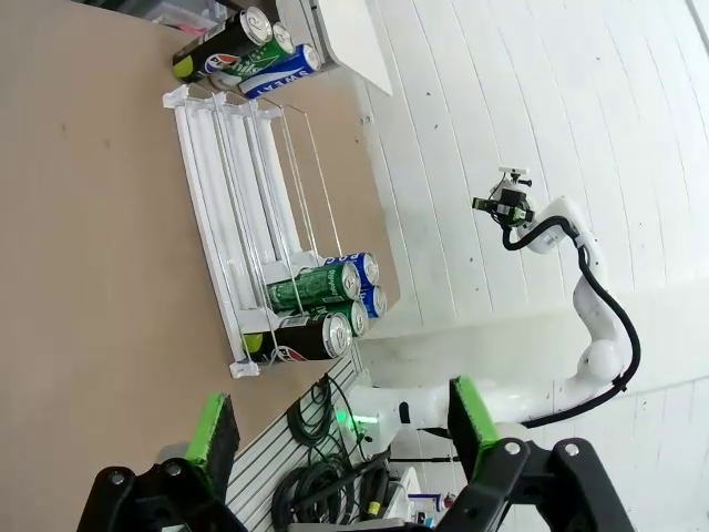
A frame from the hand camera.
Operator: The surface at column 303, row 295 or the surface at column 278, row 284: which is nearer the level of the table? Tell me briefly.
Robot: It's the surface at column 278, row 284.
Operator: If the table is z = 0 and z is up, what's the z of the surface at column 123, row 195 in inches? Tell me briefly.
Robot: Its height is 0.0 inches.
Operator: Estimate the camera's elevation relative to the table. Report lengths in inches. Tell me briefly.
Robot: It's 14.6 inches up.
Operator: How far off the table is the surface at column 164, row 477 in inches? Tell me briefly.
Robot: Its height is 10.9 inches.
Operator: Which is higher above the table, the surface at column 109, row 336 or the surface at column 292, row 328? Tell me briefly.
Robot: The surface at column 292, row 328 is higher.
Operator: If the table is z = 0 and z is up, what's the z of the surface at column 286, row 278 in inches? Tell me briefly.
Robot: It's 2.3 inches up.
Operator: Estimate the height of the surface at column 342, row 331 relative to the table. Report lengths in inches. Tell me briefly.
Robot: Its height is 5.8 inches.
